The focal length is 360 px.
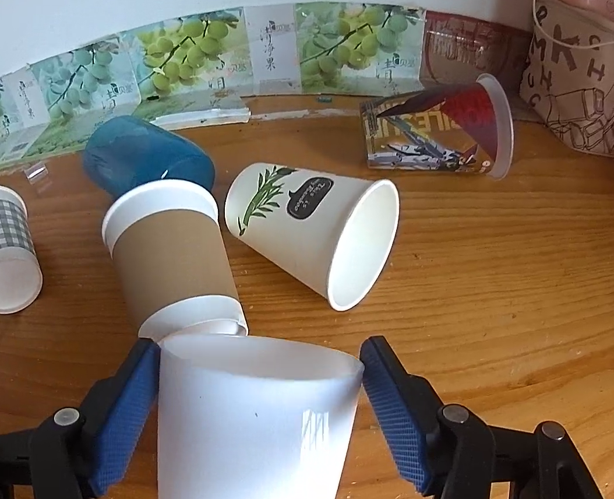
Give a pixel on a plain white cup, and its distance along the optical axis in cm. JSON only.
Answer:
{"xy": [251, 455], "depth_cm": 8.3}

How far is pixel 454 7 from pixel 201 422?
1.560ft

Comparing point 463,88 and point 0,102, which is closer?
point 463,88

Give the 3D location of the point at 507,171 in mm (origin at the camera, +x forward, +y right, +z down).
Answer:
(246, 158, -60)

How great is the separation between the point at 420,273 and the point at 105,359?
0.201m

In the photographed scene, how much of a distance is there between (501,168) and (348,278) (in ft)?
0.548

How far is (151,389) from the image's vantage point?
9.7cm

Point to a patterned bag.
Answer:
[601,94]

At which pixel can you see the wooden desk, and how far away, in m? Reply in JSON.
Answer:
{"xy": [519, 304], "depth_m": 0.206}

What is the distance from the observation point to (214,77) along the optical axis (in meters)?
0.403

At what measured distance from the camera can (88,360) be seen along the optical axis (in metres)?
0.180

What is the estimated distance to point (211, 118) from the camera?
1.169 ft

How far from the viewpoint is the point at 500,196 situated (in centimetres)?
27.4

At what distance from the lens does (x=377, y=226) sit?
190mm

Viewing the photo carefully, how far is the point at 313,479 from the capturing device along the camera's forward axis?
0.295ft

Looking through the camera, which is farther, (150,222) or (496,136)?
(496,136)

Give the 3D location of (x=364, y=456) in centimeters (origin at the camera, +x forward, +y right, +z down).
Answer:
(15.1, 3.1, 9.9)

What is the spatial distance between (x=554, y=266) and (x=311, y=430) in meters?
0.233

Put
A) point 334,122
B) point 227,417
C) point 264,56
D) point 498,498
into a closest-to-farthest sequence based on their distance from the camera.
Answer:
point 227,417, point 498,498, point 334,122, point 264,56

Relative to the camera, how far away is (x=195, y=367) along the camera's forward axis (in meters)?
0.088
